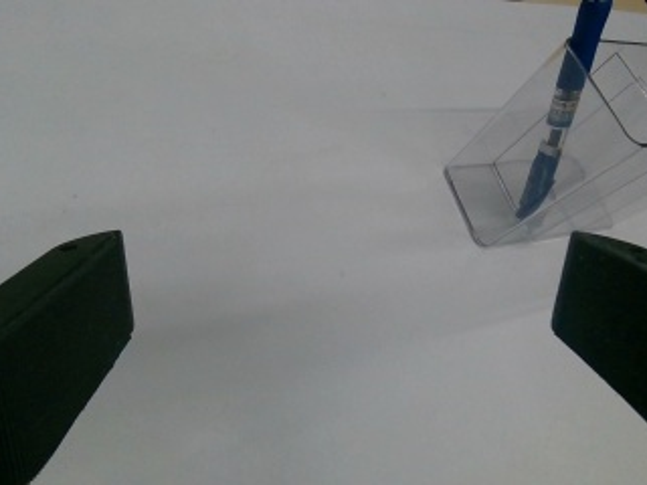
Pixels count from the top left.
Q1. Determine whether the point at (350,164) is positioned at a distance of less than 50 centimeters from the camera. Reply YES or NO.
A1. YES

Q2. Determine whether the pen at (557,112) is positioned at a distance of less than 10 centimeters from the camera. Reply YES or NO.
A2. NO

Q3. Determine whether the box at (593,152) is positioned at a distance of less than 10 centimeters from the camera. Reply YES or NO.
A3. NO

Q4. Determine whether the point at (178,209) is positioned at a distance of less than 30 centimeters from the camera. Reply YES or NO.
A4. YES

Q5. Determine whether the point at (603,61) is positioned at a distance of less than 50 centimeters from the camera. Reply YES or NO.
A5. YES

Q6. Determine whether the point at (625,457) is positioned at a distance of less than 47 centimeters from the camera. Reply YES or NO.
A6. YES

